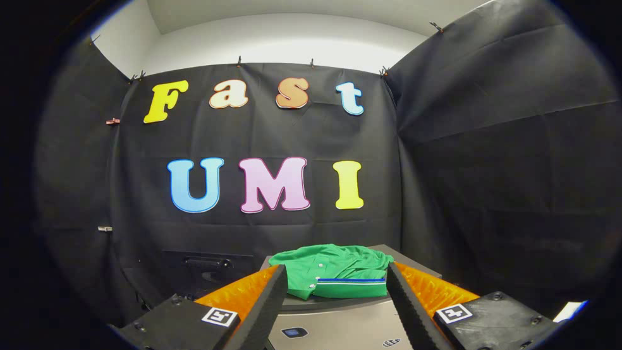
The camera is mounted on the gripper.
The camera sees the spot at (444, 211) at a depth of 77.1 centimeters.
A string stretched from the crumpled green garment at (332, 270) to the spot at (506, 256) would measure 61.2 centimeters.
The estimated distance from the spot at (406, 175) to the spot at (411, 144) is 20.1 centimeters.
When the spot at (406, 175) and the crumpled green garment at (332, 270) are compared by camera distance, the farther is the spot at (406, 175).
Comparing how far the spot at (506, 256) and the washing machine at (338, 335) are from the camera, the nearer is the washing machine at (338, 335).
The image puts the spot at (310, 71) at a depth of 124.4 centimeters.
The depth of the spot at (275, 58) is 122.1 centimeters.
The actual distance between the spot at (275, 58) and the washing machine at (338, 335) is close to 161.7 centimeters.
